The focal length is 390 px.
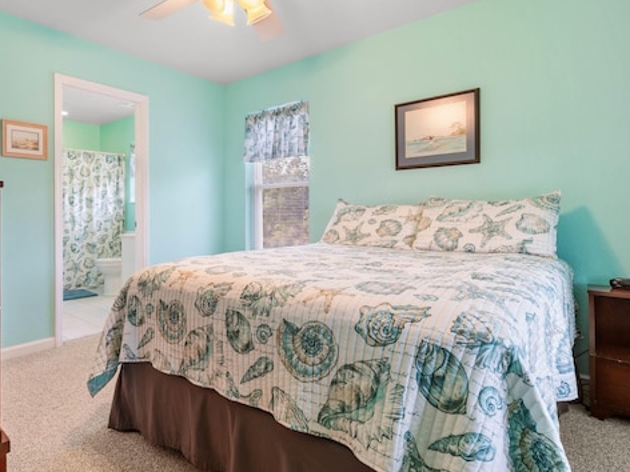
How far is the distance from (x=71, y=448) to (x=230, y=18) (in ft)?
7.01

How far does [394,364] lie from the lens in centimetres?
99

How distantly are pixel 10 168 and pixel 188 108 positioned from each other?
175cm

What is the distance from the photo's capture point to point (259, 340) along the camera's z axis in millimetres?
1273

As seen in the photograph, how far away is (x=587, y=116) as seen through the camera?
7.79 ft

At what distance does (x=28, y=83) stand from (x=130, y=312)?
2.21 meters

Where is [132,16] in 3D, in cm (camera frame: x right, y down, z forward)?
(-134, -161, 272)

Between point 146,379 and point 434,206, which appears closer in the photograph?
point 146,379

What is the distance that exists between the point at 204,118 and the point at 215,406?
3.35m

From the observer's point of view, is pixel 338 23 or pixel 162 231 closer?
pixel 338 23

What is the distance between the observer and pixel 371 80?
10.6ft

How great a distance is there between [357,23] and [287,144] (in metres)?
1.25

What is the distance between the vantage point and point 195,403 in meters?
1.52

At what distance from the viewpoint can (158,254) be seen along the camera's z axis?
3.71 m

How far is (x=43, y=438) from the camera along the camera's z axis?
1742 millimetres

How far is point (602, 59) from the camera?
2.32 meters

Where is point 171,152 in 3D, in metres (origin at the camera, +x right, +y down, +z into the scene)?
(-1.43, -0.83, 3.77)

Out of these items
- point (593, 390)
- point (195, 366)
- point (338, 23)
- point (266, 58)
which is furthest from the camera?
point (266, 58)

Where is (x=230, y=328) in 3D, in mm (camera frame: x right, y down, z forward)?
(-296, 319, 1353)

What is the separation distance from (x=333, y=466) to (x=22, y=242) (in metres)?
2.77

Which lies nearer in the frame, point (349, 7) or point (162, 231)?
point (349, 7)

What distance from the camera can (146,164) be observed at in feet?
11.7

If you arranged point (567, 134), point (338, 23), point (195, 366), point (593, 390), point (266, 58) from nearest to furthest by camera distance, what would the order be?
point (195, 366) → point (593, 390) → point (567, 134) → point (338, 23) → point (266, 58)
